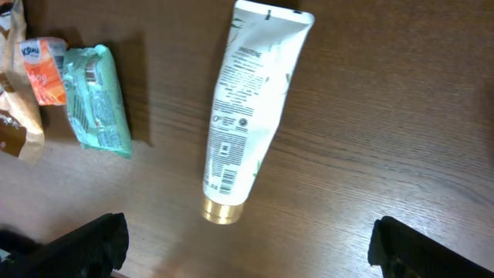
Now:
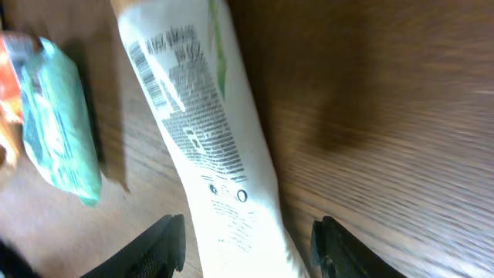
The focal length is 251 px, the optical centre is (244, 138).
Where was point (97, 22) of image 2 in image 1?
[130, 32]
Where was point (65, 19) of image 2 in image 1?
[98, 28]
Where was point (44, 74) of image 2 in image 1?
[98, 68]
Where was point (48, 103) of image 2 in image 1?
[101, 87]
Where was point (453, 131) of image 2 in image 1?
[330, 87]
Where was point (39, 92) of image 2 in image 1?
[93, 80]
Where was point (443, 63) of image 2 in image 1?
[324, 60]
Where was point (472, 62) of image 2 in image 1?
[333, 59]
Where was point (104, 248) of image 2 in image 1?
[126, 196]
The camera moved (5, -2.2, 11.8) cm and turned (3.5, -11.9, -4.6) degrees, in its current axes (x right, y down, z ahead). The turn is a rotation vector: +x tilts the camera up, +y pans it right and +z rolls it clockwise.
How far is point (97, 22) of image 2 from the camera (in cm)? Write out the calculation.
Same point in image 1: (130, 32)
Lens distortion: small
Corrected for the turn = (130, 32) rotated by (-3.5, 11.9, 4.6) degrees = (197, 50)
Disparity in x = 197 − 97 = 100 px
Pixels from centre = 197 − 244 = -47 px
Depth = (focal length × move right − pixels from centre × move ahead) ÷ disparity = (251 × 5 − (-47) × 11.8) ÷ 100 = (1255 − (-554.6)) ÷ 100 = 1809.6 ÷ 100 = 18.1 cm
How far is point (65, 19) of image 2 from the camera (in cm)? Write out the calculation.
Same point in image 1: (98, 28)
Lens distortion: small
Corrected for the turn = (98, 28) rotated by (-3.5, 11.9, 4.6) degrees = (171, 46)
Disparity in x = 171 − 65 = 106 px
Pixels from centre = 171 − 244 = -73 px
Depth = (focal length × move right − pixels from centre × move ahead) ÷ disparity = (251 × 5 − (-73) × 11.8) ÷ 106 = (1255 − (-861.4)) ÷ 106 = 2116.4 ÷ 106 = 20.0 cm
